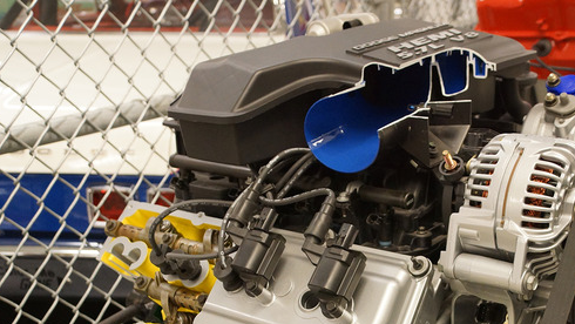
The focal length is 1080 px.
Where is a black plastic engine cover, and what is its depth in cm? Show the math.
Position in the image: (302, 76)
Edges: (175, 119), (520, 45)
Apparent size = √((520 − 175)² + (119 − 45)²) = 353 px
Physical size ≈ 50.4 cm
Depth = focal length × physical size ÷ apparent size = 1080 × 50.4 ÷ 353 = 154.2 cm
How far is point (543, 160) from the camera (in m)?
1.45
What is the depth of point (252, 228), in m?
1.56
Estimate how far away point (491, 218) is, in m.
1.43
